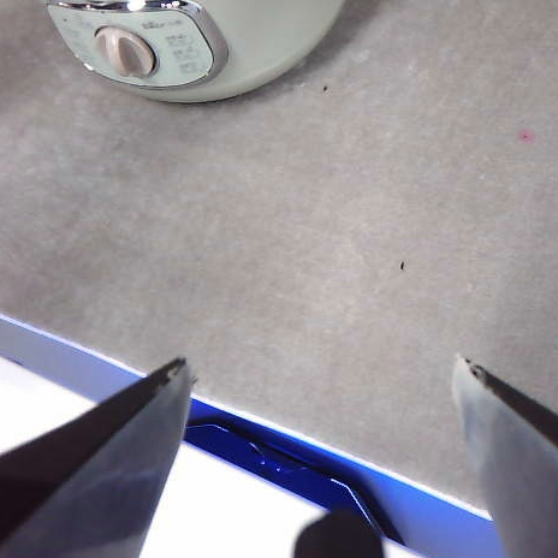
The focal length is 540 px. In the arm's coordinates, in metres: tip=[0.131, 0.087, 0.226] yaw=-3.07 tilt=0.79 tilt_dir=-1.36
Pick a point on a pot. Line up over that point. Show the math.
Pot: pixel (275, 42)
Where the gripper would land: (377, 451)
Offset right in the picture ~ -0.062 m
Offset up in the picture ~ 0.268 m
Picture right, in the arm's axes = (cos(yaw), sin(yaw)) = (cos(-3.07), sin(-3.07)) = (-0.997, -0.072)
Picture up, in the arm's axes = (-sin(yaw), cos(yaw)) = (0.072, -0.997)
Move = offset right * picture right + offset up * picture up = -0.062 * (-0.997, -0.072) + 0.268 * (0.072, -0.997) = (0.081, -0.263) m
Goal = tip + move = (0.131, 0.087) + (0.081, -0.263) = (0.212, -0.176) m
Length of the move = sqrt(0.081**2 + (-0.263)**2) = 0.275 m
Lined up to begin with (within 0.02 m)? 0.275 >= 0.02, so no
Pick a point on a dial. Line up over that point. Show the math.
Dial: pixel (125, 52)
Where the gripper would land: (377, 451)
Offset right in the picture ~ -0.151 m
Offset up in the picture ~ 0.235 m
Picture right, in the arm's axes = (cos(yaw), sin(yaw)) = (cos(-3.07), sin(-3.07)) = (-0.997, -0.072)
Picture up, in the arm's axes = (-sin(yaw), cos(yaw)) = (0.072, -0.997)
Move = offset right * picture right + offset up * picture up = -0.151 * (-0.997, -0.072) + 0.235 * (0.072, -0.997) = (0.167, -0.223) m
Goal = tip + move = (0.131, 0.087) + (0.167, -0.223) = (0.298, -0.136) m
Length of the move = sqrt(0.167**2 + (-0.223)**2) = 0.279 m
Lined up to begin with (within 0.02 m)? 0.279 >= 0.02, so no
